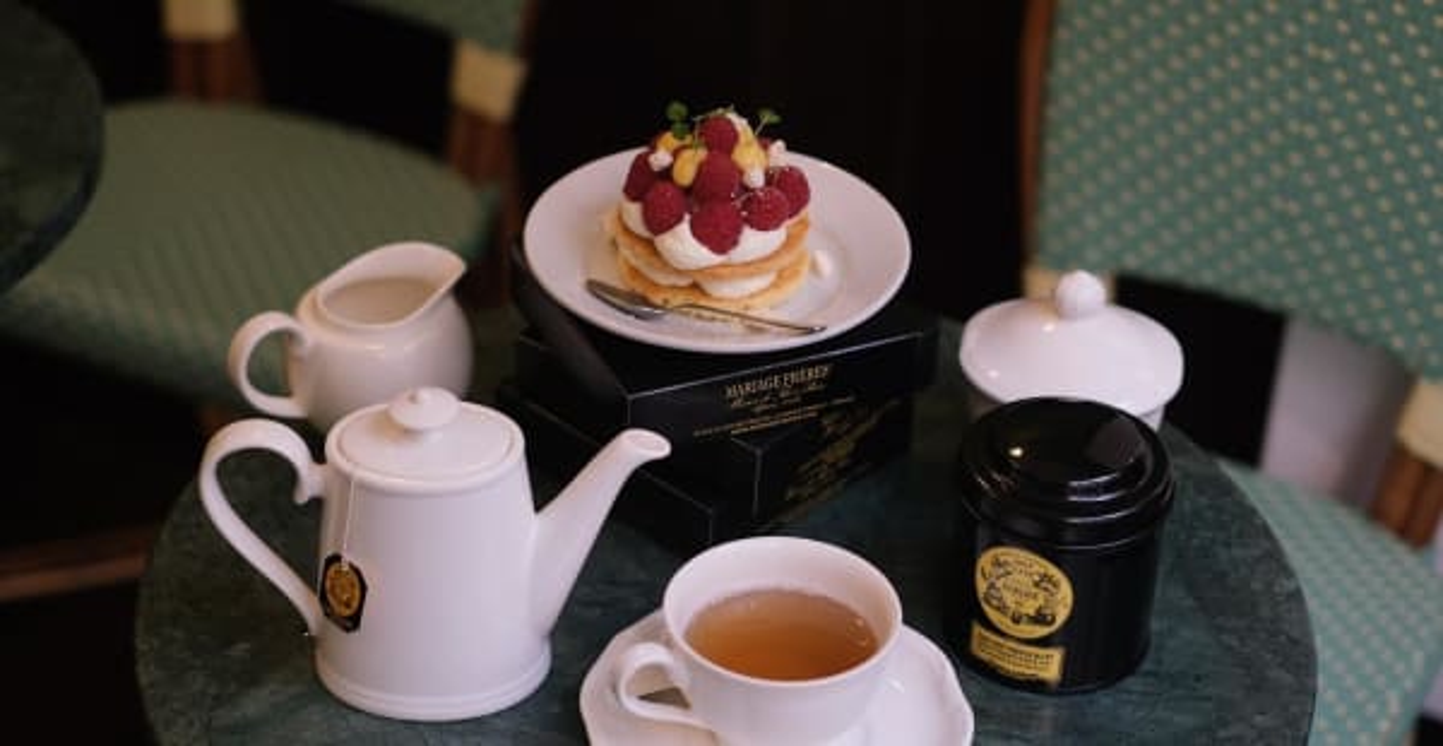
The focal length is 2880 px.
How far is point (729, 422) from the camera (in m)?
1.19
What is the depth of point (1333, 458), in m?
1.70
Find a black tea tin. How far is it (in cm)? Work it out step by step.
Location: (1056, 542)
Opposite edges: (1042, 691), (1073, 400)
Span in pixels = sqrt((1073 - 1042)**2 + (691 - 400)**2) = 293 px
Physical span ~ 11.3 cm
Depth = focal length * physical span / span in pixels = 2880 * 11.3 / 293 = 111.1 cm
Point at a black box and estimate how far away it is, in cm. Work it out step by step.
Location: (722, 381)
Opposite edges: (520, 386), (934, 362)
Span in pixels = sqrt((934 - 520)**2 + (386 - 362)**2) = 415 px
Physical span ~ 17.2 cm
Depth = focal length * physical span / span in pixels = 2880 * 17.2 / 415 = 119.4 cm
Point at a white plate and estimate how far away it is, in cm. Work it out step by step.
Location: (821, 299)
Opposite edges: (527, 251), (907, 265)
Span in pixels = sqrt((907 - 527)**2 + (265 - 251)**2) = 380 px
Physical span ~ 16.8 cm
Depth = focal length * physical span / span in pixels = 2880 * 16.8 / 380 = 127.3 cm
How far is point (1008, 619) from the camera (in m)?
1.12
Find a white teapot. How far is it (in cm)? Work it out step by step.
Location: (426, 552)
Opposite edges: (205, 508), (575, 571)
Span in pixels = sqrt((575 - 205)**2 + (571 - 508)**2) = 375 px
Physical span ~ 14.2 cm
Depth = focal length * physical span / span in pixels = 2880 * 14.2 / 375 = 109.1 cm
